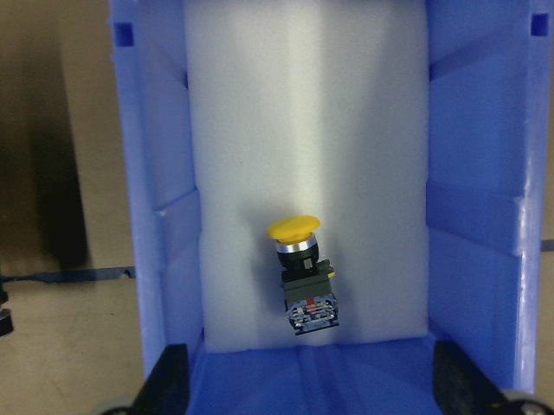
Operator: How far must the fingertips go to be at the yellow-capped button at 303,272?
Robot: About 118 mm.
